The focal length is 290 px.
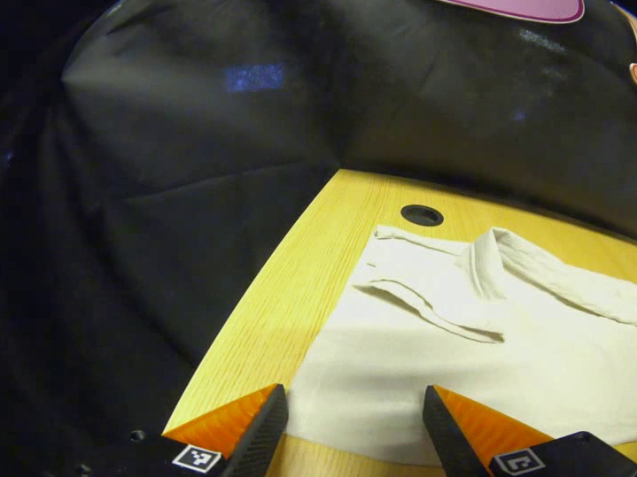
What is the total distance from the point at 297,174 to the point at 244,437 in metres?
0.396

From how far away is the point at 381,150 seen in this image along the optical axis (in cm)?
39.8

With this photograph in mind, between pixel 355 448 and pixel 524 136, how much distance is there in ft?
1.449

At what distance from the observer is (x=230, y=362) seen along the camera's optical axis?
167mm

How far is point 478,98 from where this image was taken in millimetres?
291

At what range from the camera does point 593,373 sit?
0.120 meters

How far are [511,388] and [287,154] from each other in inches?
16.18

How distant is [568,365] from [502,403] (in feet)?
0.262

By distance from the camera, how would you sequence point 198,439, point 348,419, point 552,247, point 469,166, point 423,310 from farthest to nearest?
point 469,166 > point 552,247 > point 423,310 > point 348,419 > point 198,439

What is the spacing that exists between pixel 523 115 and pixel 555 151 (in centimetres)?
8.2

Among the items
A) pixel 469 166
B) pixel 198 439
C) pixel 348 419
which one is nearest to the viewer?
pixel 198 439

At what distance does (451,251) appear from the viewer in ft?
0.840

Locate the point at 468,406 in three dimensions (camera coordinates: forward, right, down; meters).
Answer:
(0.097, 0.069, 0.089)

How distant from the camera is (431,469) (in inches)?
3.65

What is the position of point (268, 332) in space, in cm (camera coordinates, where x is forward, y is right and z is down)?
(18.9, -3.7, 7.4)

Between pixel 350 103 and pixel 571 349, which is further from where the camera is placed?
pixel 350 103

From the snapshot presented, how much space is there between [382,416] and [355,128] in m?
0.394

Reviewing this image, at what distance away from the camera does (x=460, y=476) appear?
58 mm

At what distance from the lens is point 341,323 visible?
7.55 inches

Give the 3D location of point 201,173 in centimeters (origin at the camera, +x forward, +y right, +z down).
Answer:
(34.5, -15.5, -9.9)

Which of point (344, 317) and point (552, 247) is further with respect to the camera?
point (552, 247)

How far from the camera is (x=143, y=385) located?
30.7 centimetres

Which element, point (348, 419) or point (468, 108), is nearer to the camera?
point (348, 419)
